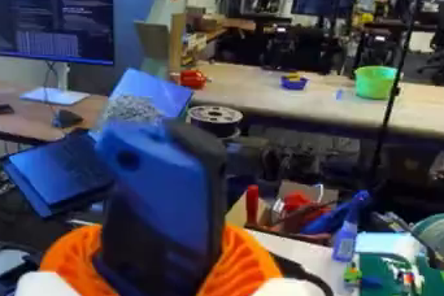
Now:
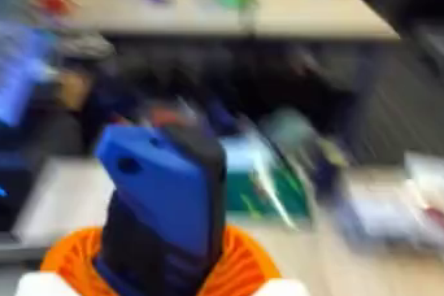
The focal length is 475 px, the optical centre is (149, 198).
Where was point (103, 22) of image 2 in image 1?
[236, 99]
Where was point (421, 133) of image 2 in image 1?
out of view
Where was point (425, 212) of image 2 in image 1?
out of view
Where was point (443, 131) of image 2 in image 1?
out of view
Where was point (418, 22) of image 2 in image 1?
out of view
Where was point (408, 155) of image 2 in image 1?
out of view
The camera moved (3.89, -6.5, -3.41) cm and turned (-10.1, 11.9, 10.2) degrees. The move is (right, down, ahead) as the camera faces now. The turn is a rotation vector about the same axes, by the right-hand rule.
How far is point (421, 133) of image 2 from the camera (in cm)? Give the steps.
Match in image 1: out of view, so can't triangulate
Depth by eye ≈ 268.0 cm
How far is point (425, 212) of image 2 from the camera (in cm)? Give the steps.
Match in image 1: out of view, so can't triangulate
Depth by eye ≈ 75.6 cm
